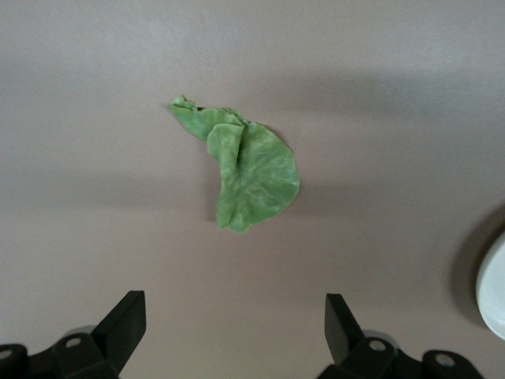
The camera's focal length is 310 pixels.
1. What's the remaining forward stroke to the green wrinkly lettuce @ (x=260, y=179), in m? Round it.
0.14 m along the approach axis.
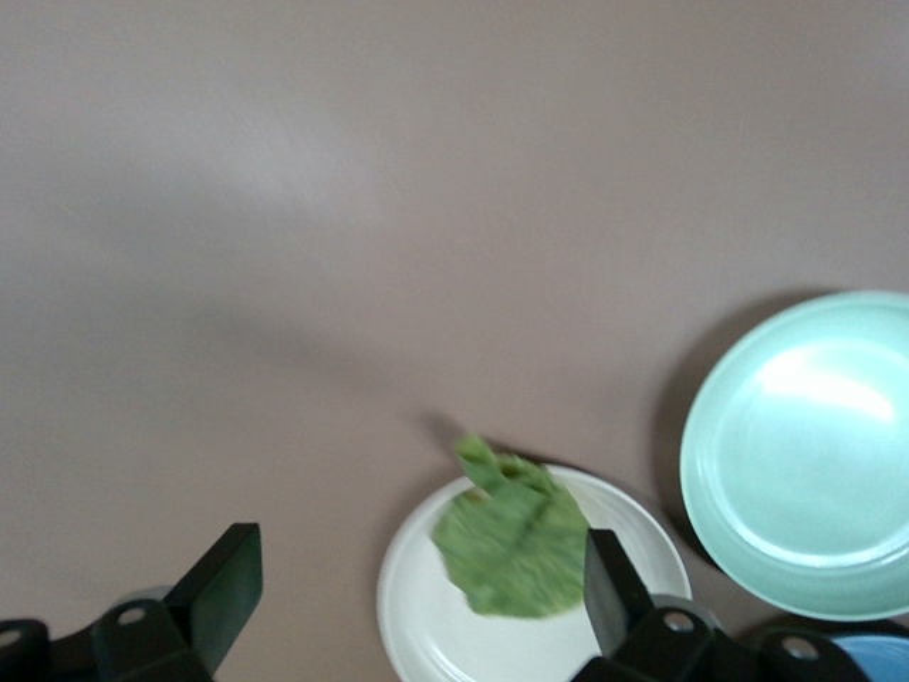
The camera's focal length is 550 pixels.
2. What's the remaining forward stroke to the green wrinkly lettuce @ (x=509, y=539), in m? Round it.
0.17 m along the approach axis.
